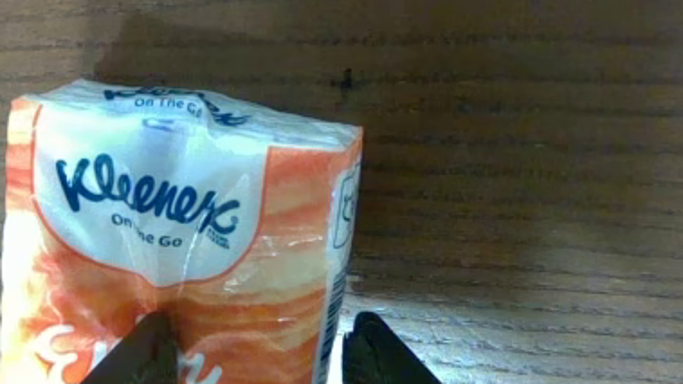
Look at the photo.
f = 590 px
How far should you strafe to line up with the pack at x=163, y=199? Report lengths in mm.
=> 12 mm left.
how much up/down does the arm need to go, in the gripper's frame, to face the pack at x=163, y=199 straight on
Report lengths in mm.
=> 29 mm up in the wrist view.
